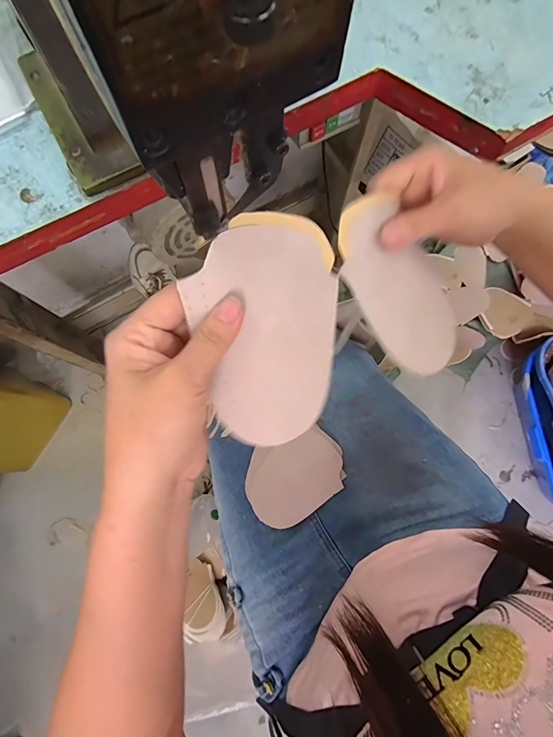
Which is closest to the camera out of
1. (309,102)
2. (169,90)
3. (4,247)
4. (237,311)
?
(169,90)

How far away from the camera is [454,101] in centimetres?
38.2

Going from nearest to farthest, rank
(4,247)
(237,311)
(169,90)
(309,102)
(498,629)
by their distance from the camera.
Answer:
(169,90), (237,311), (498,629), (4,247), (309,102)

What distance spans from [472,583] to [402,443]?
0.166 metres

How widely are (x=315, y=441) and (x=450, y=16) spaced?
0.525m

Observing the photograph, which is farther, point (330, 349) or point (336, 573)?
point (336, 573)

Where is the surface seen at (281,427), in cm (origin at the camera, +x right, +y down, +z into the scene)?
(0.3, 3.6, 21.6)

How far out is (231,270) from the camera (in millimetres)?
184

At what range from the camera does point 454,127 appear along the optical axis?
0.396 meters

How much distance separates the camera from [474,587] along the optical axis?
12.02 inches

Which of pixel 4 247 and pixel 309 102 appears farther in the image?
pixel 309 102

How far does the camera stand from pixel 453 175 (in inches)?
9.12

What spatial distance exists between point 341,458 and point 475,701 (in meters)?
0.272

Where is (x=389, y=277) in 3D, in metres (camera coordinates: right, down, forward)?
(0.075, -0.061, 0.234)

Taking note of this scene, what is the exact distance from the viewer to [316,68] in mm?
111

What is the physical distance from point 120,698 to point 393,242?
12.61 inches

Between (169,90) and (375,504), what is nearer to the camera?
(169,90)

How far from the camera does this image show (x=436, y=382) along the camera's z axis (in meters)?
1.051

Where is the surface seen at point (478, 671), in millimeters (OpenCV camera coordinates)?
(113, 170, 196)

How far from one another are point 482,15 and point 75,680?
2.335 feet

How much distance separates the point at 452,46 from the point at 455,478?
0.499 meters

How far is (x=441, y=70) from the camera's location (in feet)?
1.277

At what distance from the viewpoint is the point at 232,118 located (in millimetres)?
112
